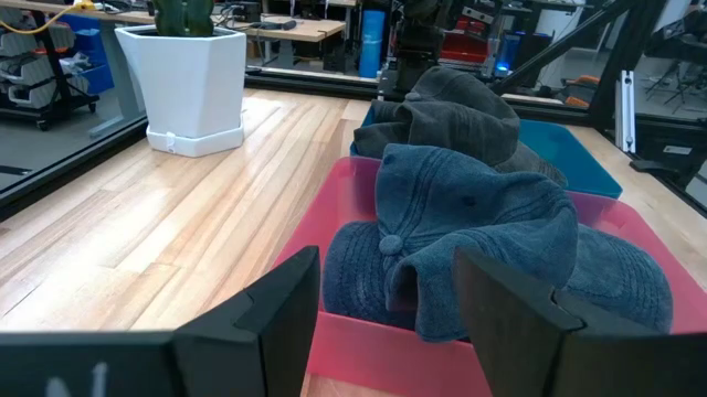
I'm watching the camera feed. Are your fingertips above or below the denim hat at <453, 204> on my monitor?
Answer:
Below
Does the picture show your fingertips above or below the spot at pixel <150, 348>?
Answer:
Above
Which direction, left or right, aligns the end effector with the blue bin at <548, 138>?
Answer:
Right
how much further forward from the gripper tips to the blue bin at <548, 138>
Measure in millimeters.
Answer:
376 millimeters
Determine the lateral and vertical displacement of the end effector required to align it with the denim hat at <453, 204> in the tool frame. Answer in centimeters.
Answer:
Right 5.8 centimeters; down 3.3 centimeters
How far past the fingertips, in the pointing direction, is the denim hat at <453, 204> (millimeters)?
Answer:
142 millimeters
